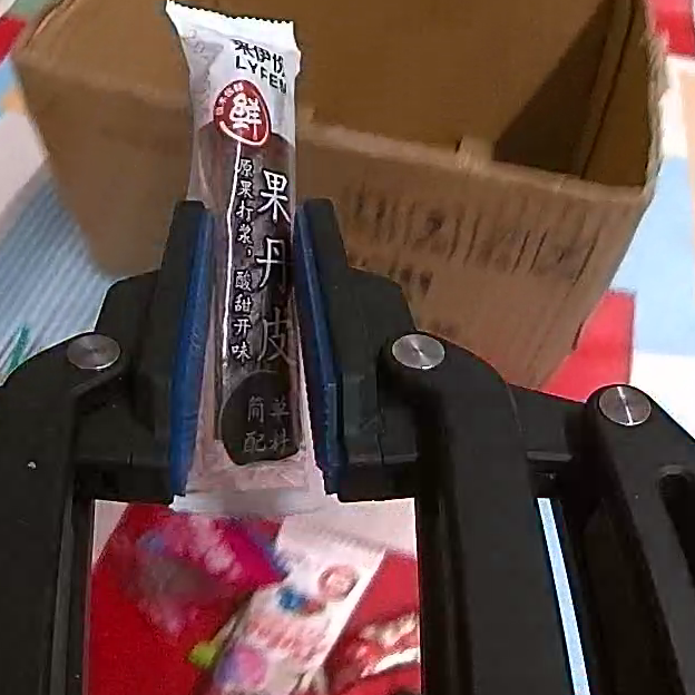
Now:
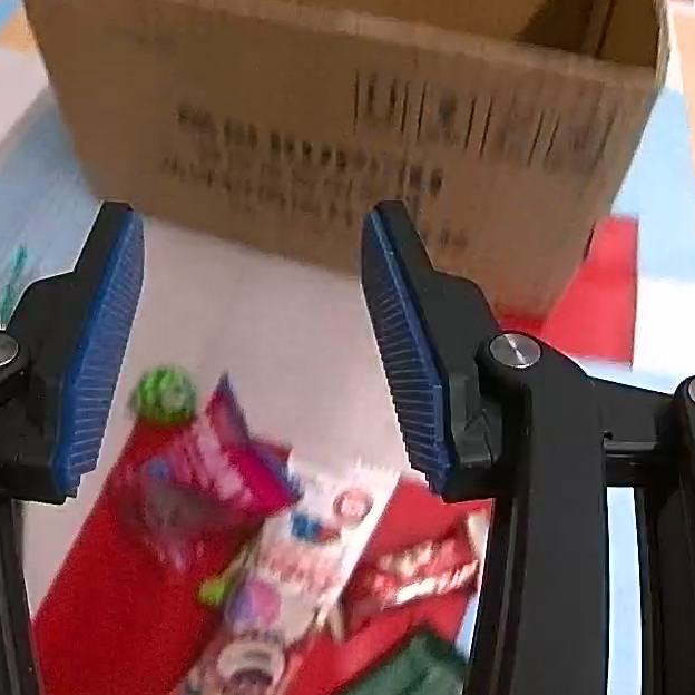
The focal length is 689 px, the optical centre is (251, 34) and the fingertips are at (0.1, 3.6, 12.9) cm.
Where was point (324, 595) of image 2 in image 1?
[309, 661]
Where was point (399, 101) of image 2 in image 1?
[388, 212]
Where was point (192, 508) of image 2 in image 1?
[184, 579]
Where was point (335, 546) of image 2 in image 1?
[320, 617]
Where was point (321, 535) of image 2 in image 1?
[307, 607]
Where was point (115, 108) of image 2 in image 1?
[112, 204]
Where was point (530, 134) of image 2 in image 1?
[517, 245]
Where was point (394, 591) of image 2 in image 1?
[377, 660]
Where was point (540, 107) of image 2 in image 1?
[526, 222]
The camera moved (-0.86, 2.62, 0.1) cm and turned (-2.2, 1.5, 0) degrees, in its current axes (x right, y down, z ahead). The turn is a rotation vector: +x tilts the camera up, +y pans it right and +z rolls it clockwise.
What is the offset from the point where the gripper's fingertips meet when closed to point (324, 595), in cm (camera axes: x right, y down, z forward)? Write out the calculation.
Match in image 1: (309, 661)
Lens distortion: significant, but it mostly cancels in the depth
Without the rotation = (309, 661) rotated by (2.2, -1.5, 0) degrees = (289, 613)
Disparity in x = 289 - 324 = -35 px
Pixels from centre = 289 - 251 = 38 px
Depth = (focal length · move right - pixels from centre · move ahead) / disparity = (689 · (-0.86) - 38 · 0.1) / (-35) = (-592.54 - 3.8) / (-35) = -596.34 / (-35) = 17.0 cm
Right of the camera ≈ 2.4 cm
Down from the camera ≈ 18.5 cm
Offset = (right, down, depth) - fingertips = (2.4, 18.5, 17.0) - (0.1, 3.6, 12.9) = (2.3, 14.9, 4.1) cm
Between the fingers? no
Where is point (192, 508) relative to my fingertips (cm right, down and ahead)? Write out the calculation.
Match in image 1: (184, 579)
Lens distortion: too large to triangulate
Depth ≈ 19.4 cm
Right of the camera ≈ -2.0 cm
Down from the camera ≈ 16.2 cm
Offset = (right, down, depth) - fingertips = (-2.0, 16.2, 19.4) - (0.1, 3.6, 12.9) = (-2.1, 12.6, 6.5) cm
Between the fingers? no
